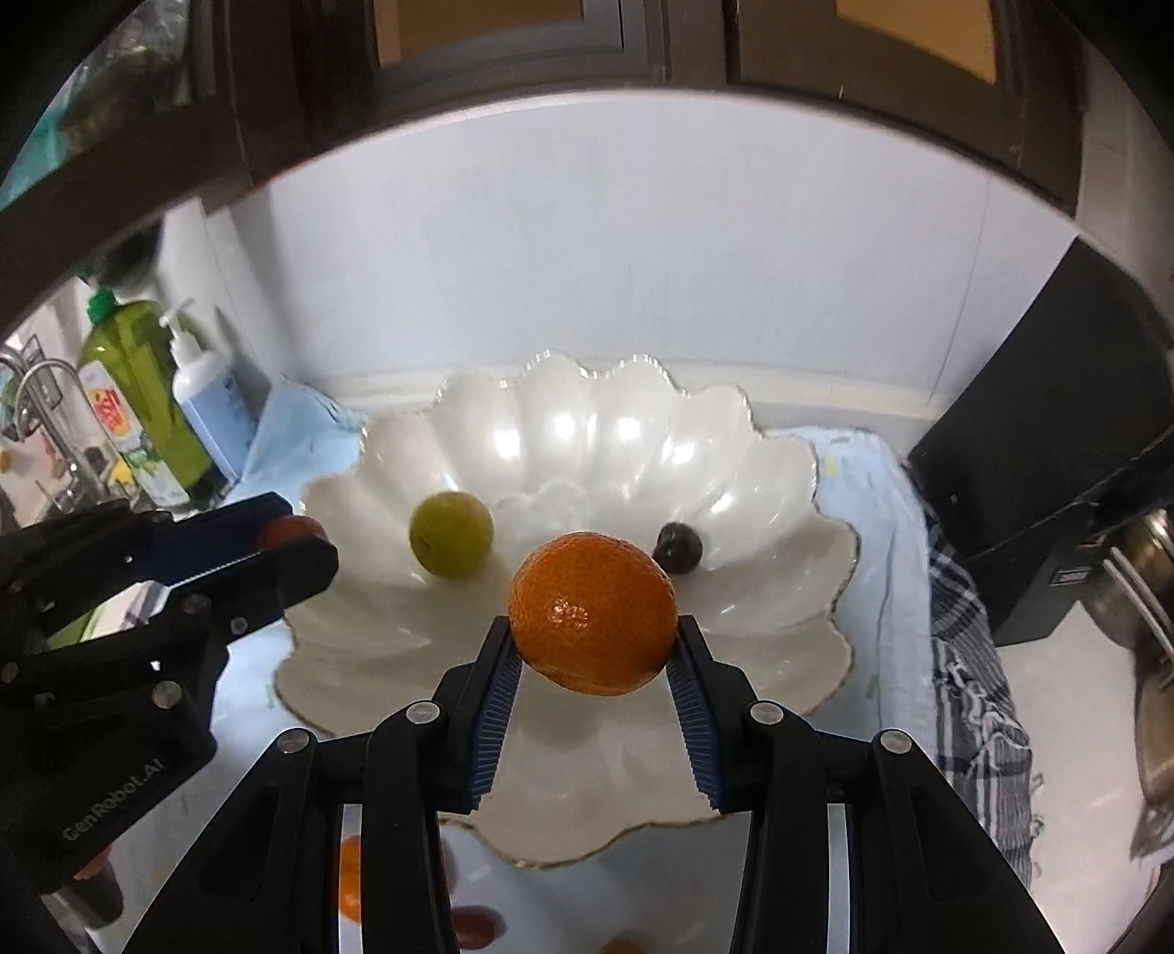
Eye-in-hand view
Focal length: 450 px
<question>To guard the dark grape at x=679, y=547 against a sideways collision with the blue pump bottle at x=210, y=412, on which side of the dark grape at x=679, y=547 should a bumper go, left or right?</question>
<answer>left</answer>
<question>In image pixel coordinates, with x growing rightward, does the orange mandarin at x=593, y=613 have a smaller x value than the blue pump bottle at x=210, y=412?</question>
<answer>no</answer>
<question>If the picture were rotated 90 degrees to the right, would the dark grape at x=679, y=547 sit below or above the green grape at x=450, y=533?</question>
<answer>below</answer>
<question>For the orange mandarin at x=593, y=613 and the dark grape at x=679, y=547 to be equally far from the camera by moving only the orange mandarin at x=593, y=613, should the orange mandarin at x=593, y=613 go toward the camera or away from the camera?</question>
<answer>away from the camera</answer>
